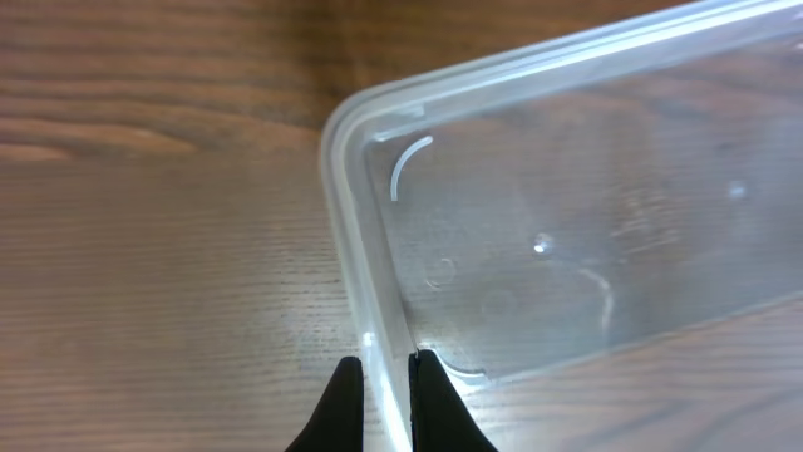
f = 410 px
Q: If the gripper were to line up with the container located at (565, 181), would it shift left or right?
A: Easy: right.
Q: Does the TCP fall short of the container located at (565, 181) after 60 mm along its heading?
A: Yes.
